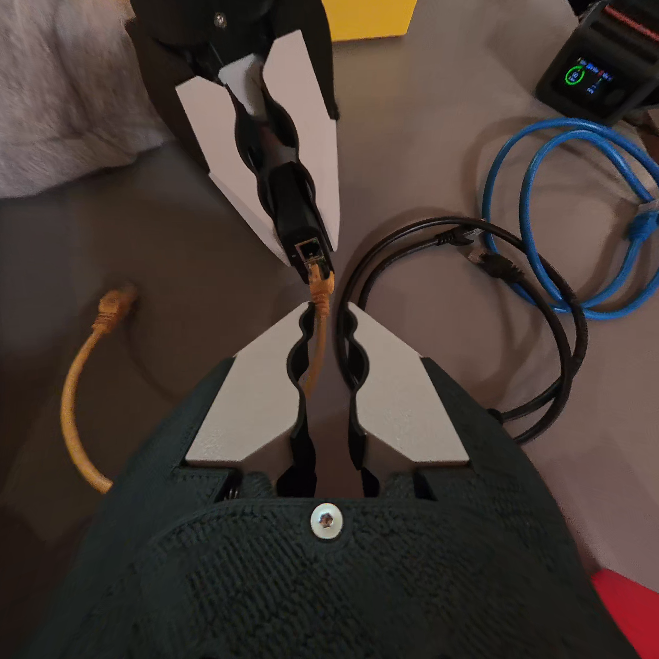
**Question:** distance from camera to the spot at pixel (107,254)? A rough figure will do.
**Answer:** Around 20 cm

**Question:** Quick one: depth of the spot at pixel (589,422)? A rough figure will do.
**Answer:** Around 20 cm

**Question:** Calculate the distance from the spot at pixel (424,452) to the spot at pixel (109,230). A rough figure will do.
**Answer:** Around 26 cm

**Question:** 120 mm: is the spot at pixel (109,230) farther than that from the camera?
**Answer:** Yes

